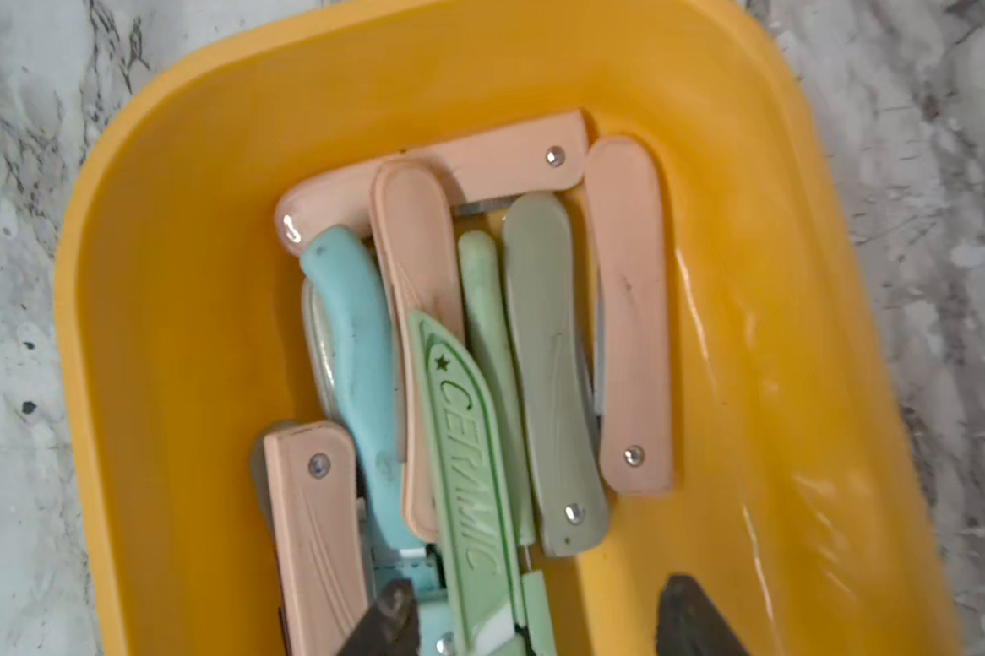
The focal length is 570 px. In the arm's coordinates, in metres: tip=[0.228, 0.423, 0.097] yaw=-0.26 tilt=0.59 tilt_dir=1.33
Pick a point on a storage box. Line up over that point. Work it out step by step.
Storage box: pixel (324, 40)
Where the gripper would land: (530, 520)
Gap right in the image ≈ -0.045 m
Gap up in the image ≈ 0.102 m
Image right, in the arm's axes = (cos(yaw), sin(yaw)) = (cos(-0.26), sin(-0.26)) = (0.966, -0.257)
Image up, in the arm's axes = (-sin(yaw), cos(yaw)) = (0.257, 0.966)
Move = gap right × image right + gap up × image up = -0.045 × (0.966, -0.257) + 0.102 × (0.257, 0.966) = (-0.017, 0.110) m
New position = tip + move = (0.228, 0.423) + (-0.017, 0.110) = (0.211, 0.533) m
Length of the move = √((-0.017)² + 0.110²) = 0.111 m
Lined up already (within 0.02 m)? 0.111 ≥ 0.02, so no
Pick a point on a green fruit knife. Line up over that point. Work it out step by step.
Green fruit knife: pixel (469, 453)
Where the gripper would land: (530, 520)
Gap right in the image ≈ -0.016 m
Gap up in the image ≈ 0.016 m
Image right, in the arm's axes = (cos(yaw), sin(yaw)) = (cos(-0.26), sin(-0.26)) = (0.966, -0.257)
Image up, in the arm's axes = (-sin(yaw), cos(yaw)) = (0.257, 0.966)
Move = gap right × image right + gap up × image up = -0.016 × (0.966, -0.257) + 0.016 × (0.257, 0.966) = (-0.011, 0.020) m
New position = tip + move = (0.228, 0.423) + (-0.011, 0.020) = (0.217, 0.443) m
Length of the move = √((-0.011)² + 0.020²) = 0.023 m
Lined up already (within 0.02 m)? 0.023 ≥ 0.02, so no
